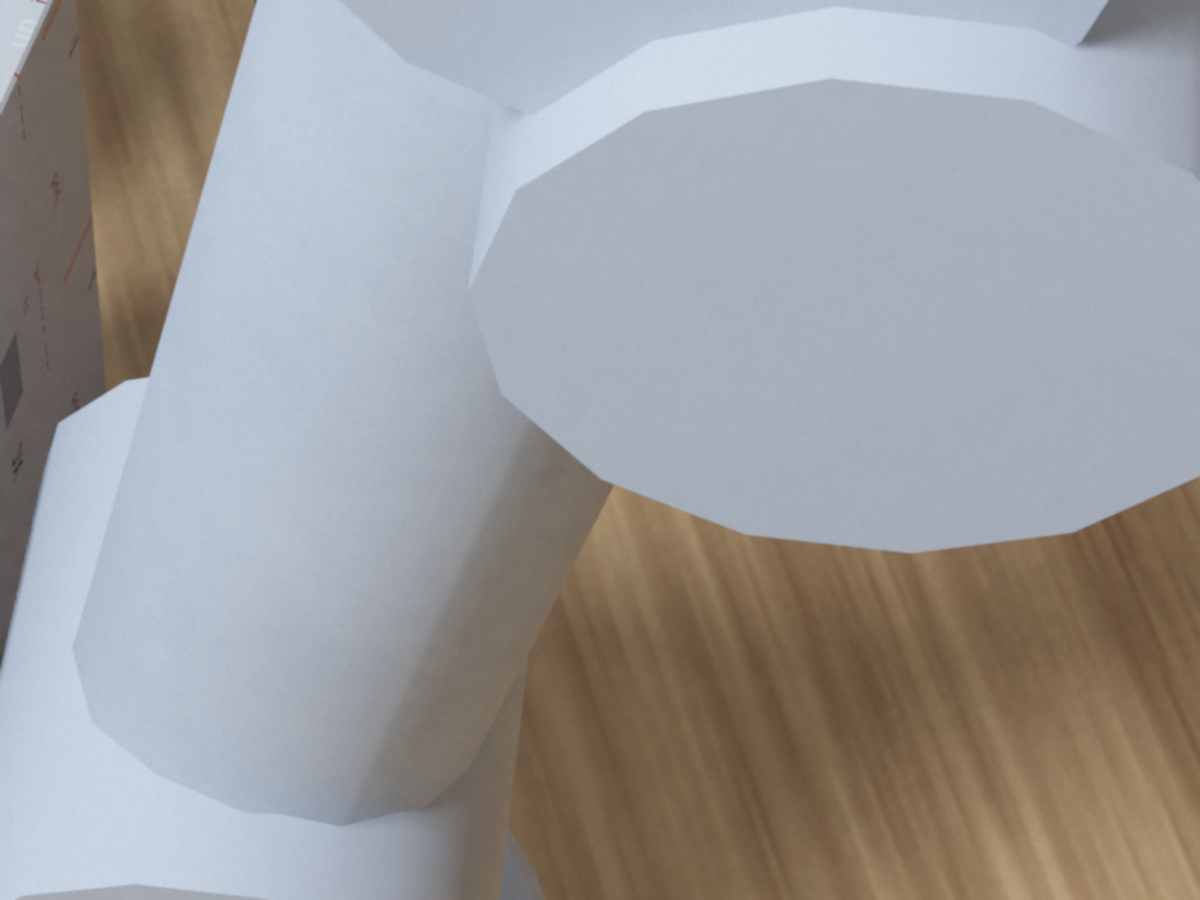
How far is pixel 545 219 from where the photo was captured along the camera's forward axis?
1.481ft

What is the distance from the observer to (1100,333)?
0.461 metres

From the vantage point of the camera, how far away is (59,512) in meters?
0.718

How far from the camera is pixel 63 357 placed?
32.65 inches

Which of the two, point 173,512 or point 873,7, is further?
point 173,512

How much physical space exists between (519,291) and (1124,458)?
86 mm

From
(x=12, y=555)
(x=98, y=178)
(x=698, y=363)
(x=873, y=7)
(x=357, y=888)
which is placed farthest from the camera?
(x=98, y=178)

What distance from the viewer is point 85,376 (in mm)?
856

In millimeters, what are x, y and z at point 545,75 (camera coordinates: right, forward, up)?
(-7, 445, 46)

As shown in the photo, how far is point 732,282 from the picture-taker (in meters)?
0.459

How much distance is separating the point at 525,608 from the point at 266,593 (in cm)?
4.6

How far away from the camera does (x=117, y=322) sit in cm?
94.9

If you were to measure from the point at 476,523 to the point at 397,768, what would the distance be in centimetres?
9.5

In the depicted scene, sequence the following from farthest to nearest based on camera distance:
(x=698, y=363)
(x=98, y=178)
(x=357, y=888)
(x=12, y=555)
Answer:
(x=98, y=178) > (x=12, y=555) > (x=357, y=888) > (x=698, y=363)

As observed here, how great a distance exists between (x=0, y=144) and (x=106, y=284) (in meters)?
0.228

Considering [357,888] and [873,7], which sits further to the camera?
[357,888]

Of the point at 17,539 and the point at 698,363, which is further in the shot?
the point at 17,539

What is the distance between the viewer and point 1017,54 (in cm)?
42.7

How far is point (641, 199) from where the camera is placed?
44.6 centimetres

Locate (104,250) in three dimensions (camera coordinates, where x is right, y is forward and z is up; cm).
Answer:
(-13.2, 96.1, 5.3)

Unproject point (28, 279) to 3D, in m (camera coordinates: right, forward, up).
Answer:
(-0.124, 0.779, 0.037)

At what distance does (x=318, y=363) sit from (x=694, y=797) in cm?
36.4

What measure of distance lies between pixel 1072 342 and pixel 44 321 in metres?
0.387
